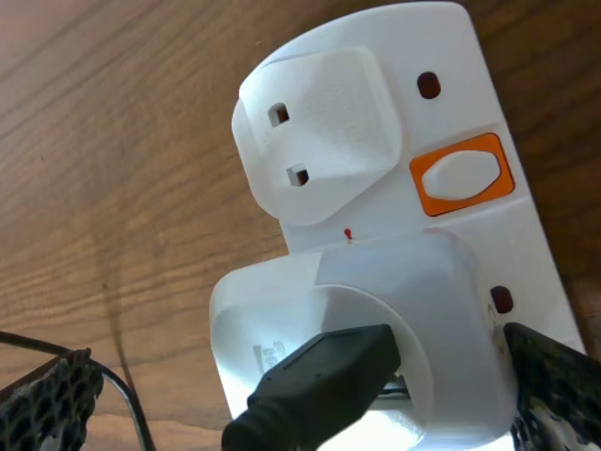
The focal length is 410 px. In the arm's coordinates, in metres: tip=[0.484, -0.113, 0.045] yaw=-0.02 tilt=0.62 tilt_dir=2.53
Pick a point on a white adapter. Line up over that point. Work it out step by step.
White adapter: at (374, 139)
Where the gripper would land: (277, 372)
Offset right in the picture ≈ 0.015 m
Offset up in the picture ≈ 0.055 m
Picture right, in the arm's axes = (cos(yaw), sin(yaw)) = (cos(-0.02), sin(-0.02)) = (1.000, -0.020)
Picture up, in the arm's axes = (-sin(yaw), cos(yaw)) = (0.020, 1.000)
Move = offset right × picture right + offset up × picture up = 0.015 × (1.000, -0.020) + 0.055 × (0.020, 1.000) = (0.016, 0.055) m
New position = tip + move = (0.484, -0.113) + (0.016, 0.055) = (0.500, -0.058) m
Length of the move = √(0.016² + 0.055²) = 0.057 m
Lined up before moving (within 0.02 m)? 0.057 ≥ 0.02, so no
